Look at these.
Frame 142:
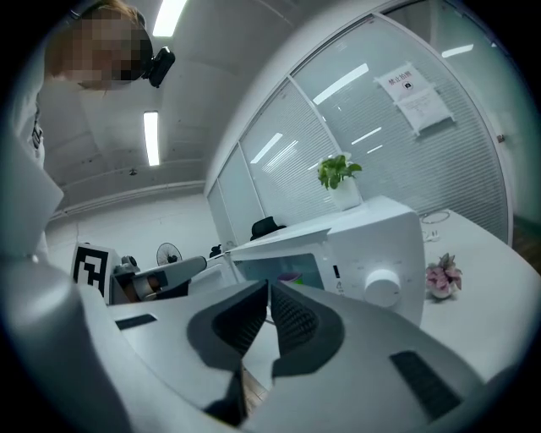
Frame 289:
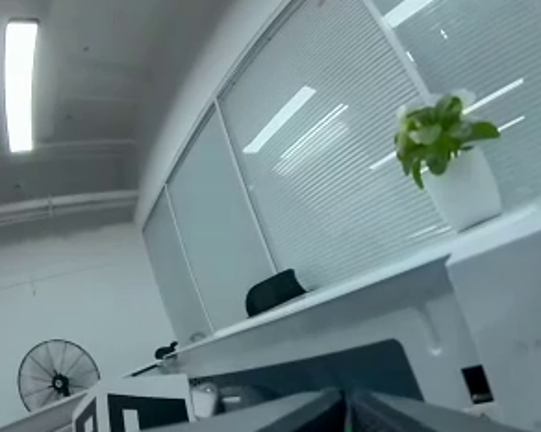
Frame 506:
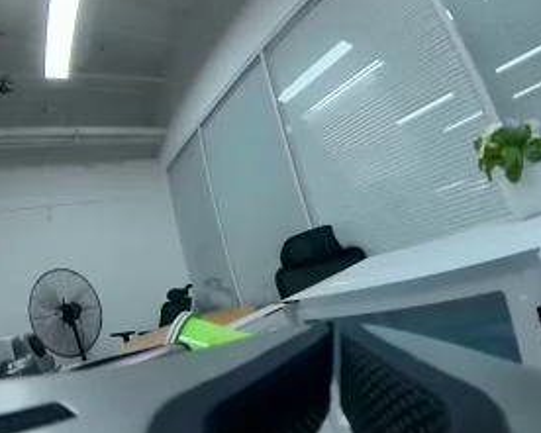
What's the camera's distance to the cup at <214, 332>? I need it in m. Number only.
0.23
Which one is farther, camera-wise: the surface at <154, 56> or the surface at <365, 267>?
surface at <154, 56>
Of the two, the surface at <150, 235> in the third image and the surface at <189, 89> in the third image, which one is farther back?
surface at <150, 235> in the third image
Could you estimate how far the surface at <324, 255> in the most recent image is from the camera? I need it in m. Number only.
1.43
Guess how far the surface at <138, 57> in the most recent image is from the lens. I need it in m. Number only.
3.13
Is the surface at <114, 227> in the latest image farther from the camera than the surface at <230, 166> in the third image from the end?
yes
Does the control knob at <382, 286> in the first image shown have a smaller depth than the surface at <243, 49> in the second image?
yes
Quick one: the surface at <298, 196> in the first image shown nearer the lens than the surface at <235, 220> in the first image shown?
yes
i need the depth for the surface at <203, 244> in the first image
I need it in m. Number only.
3.03
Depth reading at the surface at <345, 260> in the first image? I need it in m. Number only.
0.13
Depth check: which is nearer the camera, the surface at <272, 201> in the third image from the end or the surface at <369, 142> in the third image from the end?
surface at <369, 142> in the third image from the end
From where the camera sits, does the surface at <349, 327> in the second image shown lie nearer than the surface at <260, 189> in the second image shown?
yes
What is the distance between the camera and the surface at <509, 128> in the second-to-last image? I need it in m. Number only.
0.66
